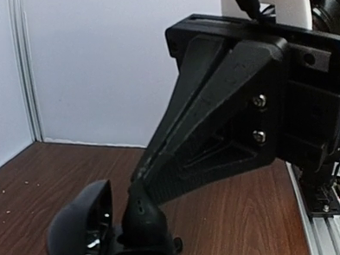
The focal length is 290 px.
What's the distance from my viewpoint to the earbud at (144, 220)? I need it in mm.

92 mm

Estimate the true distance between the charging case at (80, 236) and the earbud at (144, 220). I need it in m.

0.022 m

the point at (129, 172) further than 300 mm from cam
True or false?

true

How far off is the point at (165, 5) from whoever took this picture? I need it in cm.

67.3 cm

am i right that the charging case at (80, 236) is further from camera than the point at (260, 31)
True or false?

false

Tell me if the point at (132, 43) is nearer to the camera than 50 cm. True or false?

false

